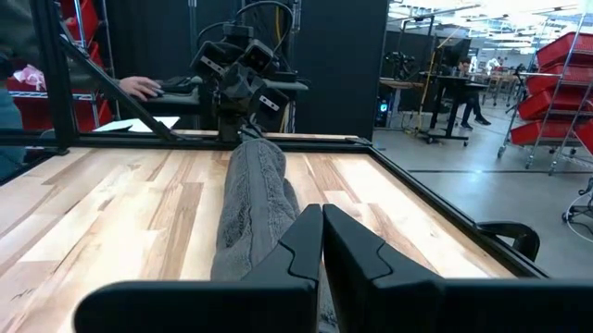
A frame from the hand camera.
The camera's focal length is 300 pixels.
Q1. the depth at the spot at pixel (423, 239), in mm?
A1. 444 millimeters.

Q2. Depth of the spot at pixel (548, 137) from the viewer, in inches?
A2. 140.6 inches.

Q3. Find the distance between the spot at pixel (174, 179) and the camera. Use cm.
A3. 55.3 centimeters.

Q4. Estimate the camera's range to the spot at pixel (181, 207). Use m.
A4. 0.464 meters.

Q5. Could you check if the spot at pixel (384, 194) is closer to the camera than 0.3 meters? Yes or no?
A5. No.

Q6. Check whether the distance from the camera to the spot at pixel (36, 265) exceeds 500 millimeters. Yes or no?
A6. No.

